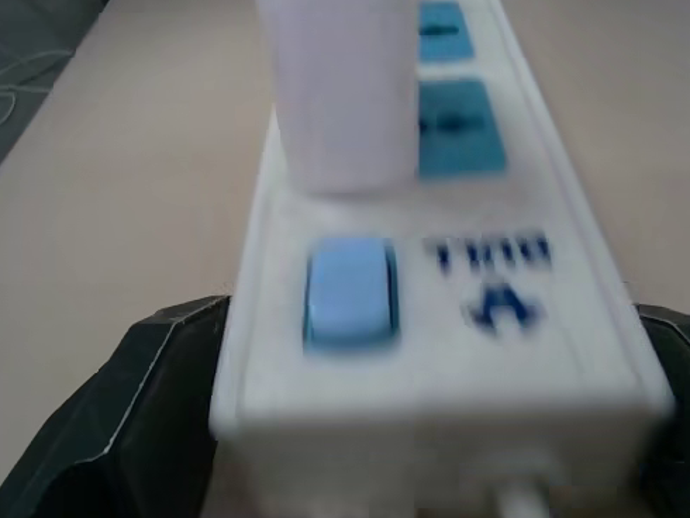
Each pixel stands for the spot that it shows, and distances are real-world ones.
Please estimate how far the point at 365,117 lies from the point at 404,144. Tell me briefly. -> ~0.9 cm
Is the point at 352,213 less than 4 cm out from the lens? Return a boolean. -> false
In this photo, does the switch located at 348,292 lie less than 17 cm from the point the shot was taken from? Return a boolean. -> true
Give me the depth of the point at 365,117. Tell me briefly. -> About 8.6 cm.
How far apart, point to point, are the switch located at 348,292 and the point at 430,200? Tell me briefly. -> Around 2.4 cm, point to point.
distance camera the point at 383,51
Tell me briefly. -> Estimated at 8.0 cm.
